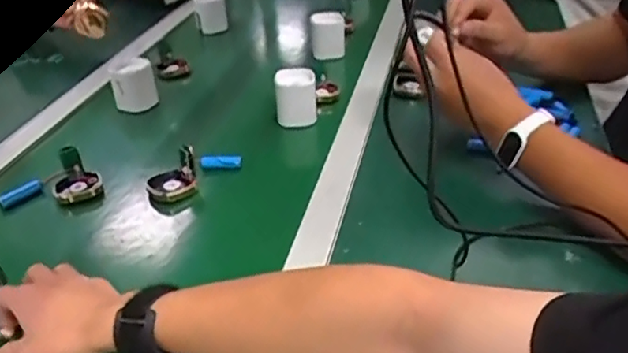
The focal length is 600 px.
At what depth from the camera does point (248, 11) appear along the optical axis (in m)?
1.520

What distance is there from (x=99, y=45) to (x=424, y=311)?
107.4 cm

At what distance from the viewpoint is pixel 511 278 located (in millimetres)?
615

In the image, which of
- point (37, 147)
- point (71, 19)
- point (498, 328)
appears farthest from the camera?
point (71, 19)

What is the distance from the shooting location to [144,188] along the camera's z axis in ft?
2.345

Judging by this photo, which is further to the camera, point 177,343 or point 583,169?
point 583,169

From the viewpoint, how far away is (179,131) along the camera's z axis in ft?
2.783

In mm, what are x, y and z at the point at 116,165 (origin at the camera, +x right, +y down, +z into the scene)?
(-263, -14, 802)

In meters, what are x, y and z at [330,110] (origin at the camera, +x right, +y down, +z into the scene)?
(0.026, -0.101, 0.927)

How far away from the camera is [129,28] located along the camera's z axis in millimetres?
1231

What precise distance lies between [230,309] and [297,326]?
5.2cm

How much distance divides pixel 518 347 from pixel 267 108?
61.5cm

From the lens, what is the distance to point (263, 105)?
854 millimetres

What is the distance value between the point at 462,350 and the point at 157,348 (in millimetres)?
222

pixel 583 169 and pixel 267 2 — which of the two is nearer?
pixel 583 169

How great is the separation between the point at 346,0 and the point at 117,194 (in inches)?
35.88

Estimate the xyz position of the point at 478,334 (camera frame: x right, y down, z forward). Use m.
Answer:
(0.084, 0.081, 0.308)

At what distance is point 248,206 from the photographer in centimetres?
90.4

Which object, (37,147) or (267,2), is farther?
(267,2)

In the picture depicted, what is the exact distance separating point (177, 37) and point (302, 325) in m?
0.984

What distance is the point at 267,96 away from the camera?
2.781 feet

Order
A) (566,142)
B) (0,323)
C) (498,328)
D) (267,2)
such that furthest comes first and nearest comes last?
1. (267,2)
2. (566,142)
3. (0,323)
4. (498,328)

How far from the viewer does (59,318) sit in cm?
47.3
